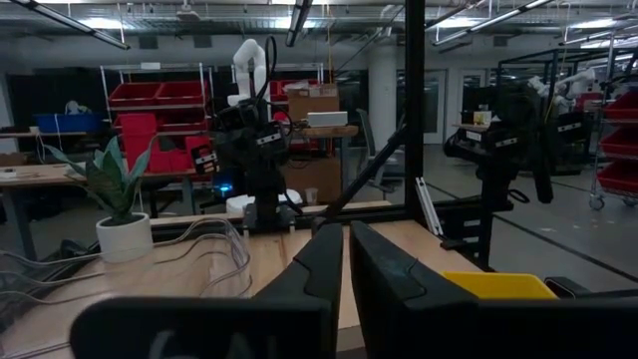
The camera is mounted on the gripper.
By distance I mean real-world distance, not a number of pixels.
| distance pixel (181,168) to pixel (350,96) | 3.11 m |
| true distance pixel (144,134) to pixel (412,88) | 2.41 m |
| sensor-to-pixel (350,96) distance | 5.02 m |
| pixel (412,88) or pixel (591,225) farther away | Pixel (591,225) |
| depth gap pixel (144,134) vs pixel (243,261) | 1.93 m |
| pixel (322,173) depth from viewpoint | 2.85 m |
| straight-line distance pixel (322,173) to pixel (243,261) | 2.25 m |
